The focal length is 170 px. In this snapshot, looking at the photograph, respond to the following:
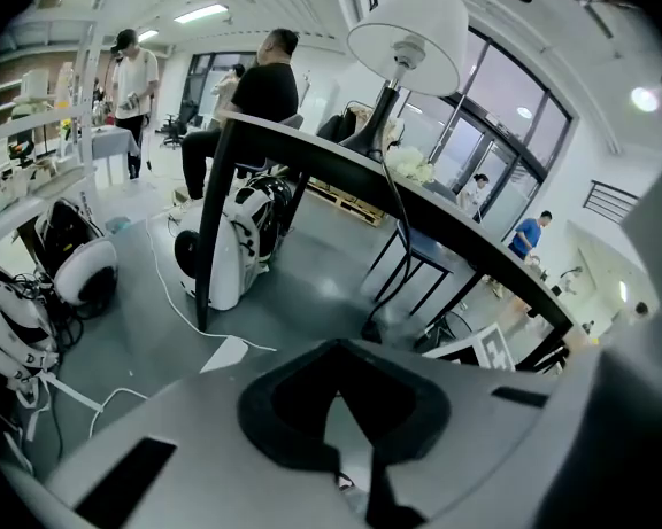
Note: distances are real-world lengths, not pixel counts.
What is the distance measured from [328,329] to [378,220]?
1.705m

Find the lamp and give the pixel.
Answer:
(409, 37)

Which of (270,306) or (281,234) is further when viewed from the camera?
(281,234)

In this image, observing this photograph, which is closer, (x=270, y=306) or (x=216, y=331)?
(x=216, y=331)

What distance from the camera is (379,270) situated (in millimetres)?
1404

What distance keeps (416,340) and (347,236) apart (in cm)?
105.5

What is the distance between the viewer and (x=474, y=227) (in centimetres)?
18.0

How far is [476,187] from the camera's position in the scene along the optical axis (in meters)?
2.672

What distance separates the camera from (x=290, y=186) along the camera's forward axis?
6.815 ft

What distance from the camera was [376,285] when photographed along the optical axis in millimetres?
1240

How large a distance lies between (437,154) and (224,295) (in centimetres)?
382.9

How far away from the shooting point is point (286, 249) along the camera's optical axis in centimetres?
115.2

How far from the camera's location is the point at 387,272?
1.430 metres

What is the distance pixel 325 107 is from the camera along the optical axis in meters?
2.173

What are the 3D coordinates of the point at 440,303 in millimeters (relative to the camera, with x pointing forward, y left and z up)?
(1397, -984, -363)

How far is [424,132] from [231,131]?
3.652 metres

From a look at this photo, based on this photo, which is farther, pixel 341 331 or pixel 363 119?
pixel 363 119

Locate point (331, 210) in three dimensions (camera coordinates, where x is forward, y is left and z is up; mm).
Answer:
(1987, -6, 641)
